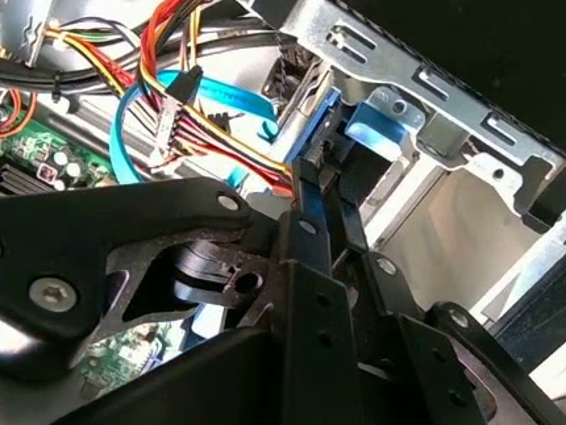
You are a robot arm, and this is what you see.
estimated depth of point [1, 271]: 3 inches
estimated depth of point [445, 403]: 3 inches
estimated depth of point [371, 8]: 5 inches
